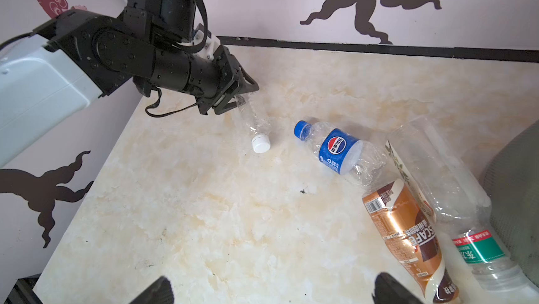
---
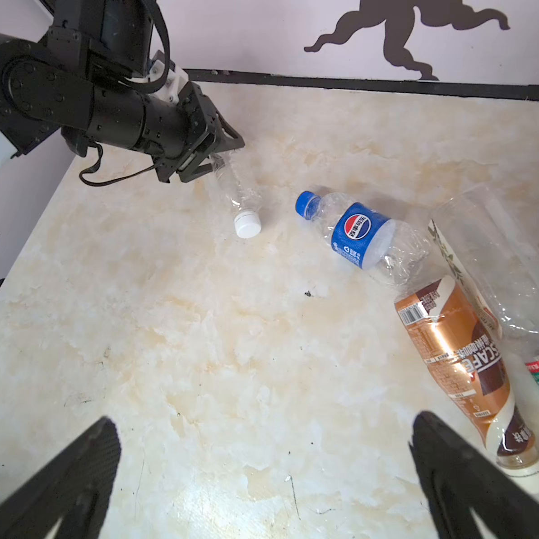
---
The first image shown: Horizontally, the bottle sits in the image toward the right.
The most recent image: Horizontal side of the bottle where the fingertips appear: left
